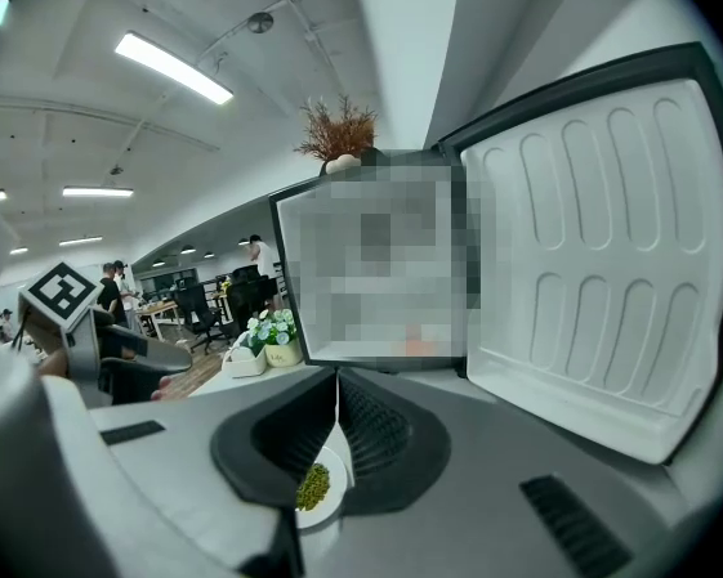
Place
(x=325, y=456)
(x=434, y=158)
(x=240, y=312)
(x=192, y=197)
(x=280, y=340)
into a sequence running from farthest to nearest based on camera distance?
(x=192, y=197)
(x=240, y=312)
(x=280, y=340)
(x=434, y=158)
(x=325, y=456)

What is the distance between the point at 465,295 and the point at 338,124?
0.52 metres

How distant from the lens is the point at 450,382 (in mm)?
407

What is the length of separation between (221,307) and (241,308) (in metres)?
1.16

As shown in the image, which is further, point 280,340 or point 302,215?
point 280,340

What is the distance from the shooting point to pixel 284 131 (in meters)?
2.26

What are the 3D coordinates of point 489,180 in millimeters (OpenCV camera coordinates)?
(196, -158, 245)

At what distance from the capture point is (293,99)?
6.209 feet

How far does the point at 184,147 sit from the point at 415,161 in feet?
13.25

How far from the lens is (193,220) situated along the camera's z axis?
2.82 m

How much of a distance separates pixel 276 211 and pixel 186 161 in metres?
4.38

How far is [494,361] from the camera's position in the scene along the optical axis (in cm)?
28.3

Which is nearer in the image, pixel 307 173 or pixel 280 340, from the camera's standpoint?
pixel 280 340

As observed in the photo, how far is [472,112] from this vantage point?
482 millimetres

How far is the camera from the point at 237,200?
264.8 cm

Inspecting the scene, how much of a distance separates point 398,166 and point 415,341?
0.40 metres

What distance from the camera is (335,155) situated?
45.8 centimetres

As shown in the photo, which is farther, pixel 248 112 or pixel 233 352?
pixel 248 112

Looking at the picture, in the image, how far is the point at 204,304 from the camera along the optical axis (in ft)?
7.52

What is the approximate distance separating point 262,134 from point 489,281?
358.0 cm

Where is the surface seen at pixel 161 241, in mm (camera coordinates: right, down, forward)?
(-4506, -1026, 3028)

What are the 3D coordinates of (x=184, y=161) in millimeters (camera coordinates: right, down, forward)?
(-3396, -2469, 2432)

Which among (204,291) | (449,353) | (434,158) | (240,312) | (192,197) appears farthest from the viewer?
(192,197)
